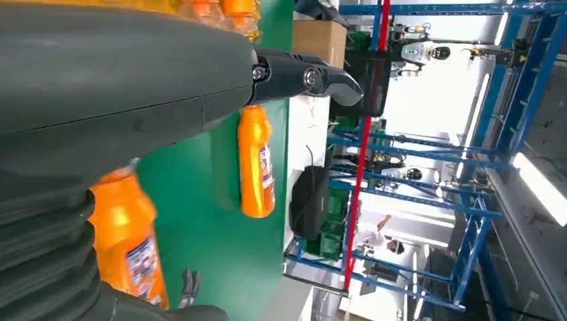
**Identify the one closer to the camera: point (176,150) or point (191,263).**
point (176,150)

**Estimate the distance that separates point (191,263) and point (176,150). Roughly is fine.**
around 9 inches

